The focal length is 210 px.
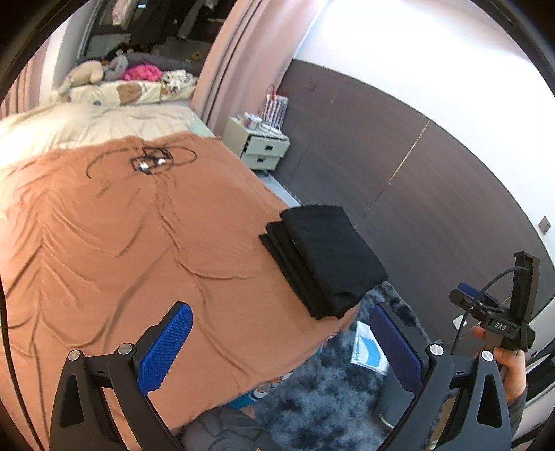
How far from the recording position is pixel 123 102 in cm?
95.2

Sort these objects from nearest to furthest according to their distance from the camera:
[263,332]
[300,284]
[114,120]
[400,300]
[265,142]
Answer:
[263,332] → [300,284] → [114,120] → [400,300] → [265,142]

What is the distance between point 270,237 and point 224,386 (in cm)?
39.9

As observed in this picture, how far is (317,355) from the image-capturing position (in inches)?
33.31

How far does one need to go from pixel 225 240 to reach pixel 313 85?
1484mm

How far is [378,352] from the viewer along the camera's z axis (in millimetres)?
944

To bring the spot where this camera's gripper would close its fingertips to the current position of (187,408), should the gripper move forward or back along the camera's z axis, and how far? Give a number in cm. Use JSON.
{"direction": "forward", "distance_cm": 12.9}

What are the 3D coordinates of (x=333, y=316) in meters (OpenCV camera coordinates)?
(0.150, 0.211, 0.548)

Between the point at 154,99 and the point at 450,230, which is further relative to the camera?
the point at 154,99

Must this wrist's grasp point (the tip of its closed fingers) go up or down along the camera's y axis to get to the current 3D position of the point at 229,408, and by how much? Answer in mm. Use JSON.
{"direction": "down", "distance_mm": 286}

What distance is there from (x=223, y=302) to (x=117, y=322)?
24.1 cm

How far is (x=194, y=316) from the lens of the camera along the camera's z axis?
395mm

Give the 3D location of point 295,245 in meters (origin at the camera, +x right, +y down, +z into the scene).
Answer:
(0.042, 0.016, 0.544)

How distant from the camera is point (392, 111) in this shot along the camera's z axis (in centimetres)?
100.8

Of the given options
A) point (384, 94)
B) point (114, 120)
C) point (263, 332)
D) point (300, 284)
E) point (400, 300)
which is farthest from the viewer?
point (400, 300)

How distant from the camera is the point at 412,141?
0.98 metres

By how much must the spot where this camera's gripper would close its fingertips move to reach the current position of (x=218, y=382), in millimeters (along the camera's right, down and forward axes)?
(-112, 231, 190)

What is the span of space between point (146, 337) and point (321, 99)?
5.590ft

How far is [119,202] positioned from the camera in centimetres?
48.7

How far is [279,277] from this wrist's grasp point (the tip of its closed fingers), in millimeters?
439

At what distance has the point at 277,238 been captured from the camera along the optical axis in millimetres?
586

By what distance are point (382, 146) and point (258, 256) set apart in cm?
108.6

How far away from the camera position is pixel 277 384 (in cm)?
53.6

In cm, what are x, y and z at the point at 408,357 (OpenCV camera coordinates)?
(5.3, 4.8, 6.5)

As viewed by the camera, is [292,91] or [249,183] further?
[292,91]

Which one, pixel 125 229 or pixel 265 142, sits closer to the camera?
pixel 125 229

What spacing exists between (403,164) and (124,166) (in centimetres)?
139.2
